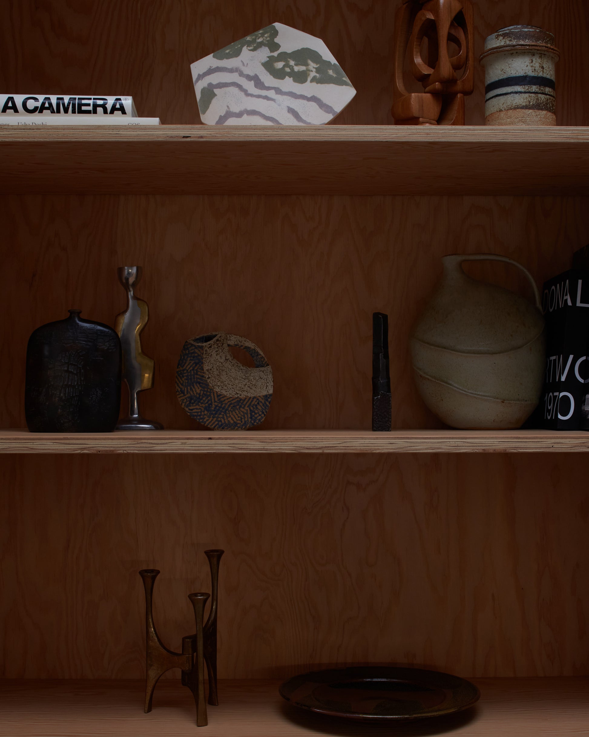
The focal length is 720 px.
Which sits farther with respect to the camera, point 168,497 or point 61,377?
point 168,497

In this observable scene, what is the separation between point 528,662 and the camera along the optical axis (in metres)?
1.35

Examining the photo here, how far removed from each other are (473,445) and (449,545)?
38 cm

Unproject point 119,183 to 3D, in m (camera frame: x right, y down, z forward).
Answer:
(-0.32, -0.33, 1.29)

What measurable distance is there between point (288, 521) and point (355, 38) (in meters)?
0.94

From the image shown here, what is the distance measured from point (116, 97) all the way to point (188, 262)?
0.34 metres

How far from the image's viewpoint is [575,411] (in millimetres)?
1186

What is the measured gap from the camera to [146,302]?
1310mm

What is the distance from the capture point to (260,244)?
4.53 feet

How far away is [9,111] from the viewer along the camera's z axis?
3.63 feet

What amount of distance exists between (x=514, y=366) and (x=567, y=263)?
0.29 metres

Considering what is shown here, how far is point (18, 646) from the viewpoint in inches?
52.7

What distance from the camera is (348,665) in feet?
4.41

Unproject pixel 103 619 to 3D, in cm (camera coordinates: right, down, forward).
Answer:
(-36, 47, 135)

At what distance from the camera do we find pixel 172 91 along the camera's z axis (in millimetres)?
1381

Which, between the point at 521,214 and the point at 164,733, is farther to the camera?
the point at 521,214

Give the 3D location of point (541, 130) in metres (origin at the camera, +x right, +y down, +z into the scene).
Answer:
(0.37, -0.36, 1.07)

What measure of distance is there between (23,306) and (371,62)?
82cm

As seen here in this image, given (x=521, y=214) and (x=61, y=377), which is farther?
(x=521, y=214)

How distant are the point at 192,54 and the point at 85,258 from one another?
1.46ft

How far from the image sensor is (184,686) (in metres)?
1.28
